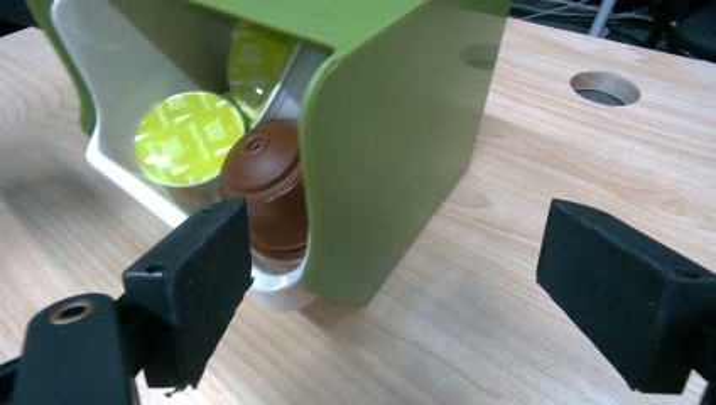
Which lies at a shorter distance from the camera: the pods at <183, 139> or pixel <546, 88>?
From the camera's viewpoint, the closer of the pods at <183, 139> and pixel <546, 88> is the pods at <183, 139>.

Give me the range from the camera to pixel <230, 284>.
Pixel <230, 284> sits 8.0 cm from the camera.

distance camera pixel <688, 112>
Pixel <688, 112> is at a depth of 26.4 cm.

how far is pixel <117, 311> from pixel <546, 88> in real life
Measured in 3D, the distance from pixel <546, 88> to pixel <117, 311> is 31.9 cm.

What is the depth value of pixel <531, 135>?
The z-distance from the camera to pixel <531, 135> is 25.4 cm.

